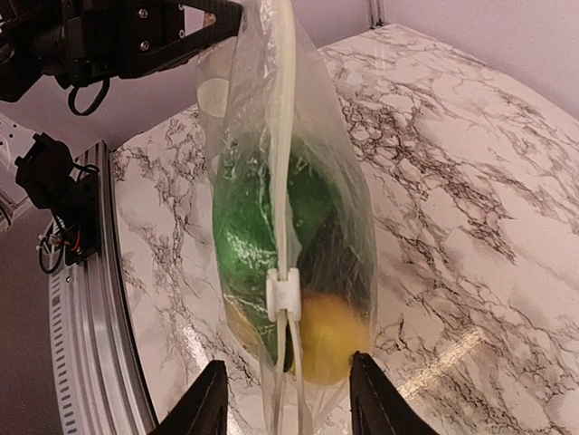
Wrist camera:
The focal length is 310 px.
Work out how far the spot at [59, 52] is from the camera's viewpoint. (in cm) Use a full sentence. Seen from the camera, the spot at [59, 52] lies at a depth of 17.3 cm.
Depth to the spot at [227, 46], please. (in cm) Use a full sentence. The spot at [227, 46] appears at a camera distance of 16.2 cm.
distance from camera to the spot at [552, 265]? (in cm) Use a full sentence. The estimated depth of the spot at [552, 265] from the camera is 23.6 cm.
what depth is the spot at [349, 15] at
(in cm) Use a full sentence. In camera coordinates, the spot at [349, 15] has a depth of 66.9 cm.
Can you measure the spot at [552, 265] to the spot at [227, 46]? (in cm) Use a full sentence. The spot at [227, 46] lies at a distance from the spot at [552, 265] of about 35.3 cm.
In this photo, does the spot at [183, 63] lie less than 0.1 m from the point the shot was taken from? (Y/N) N.
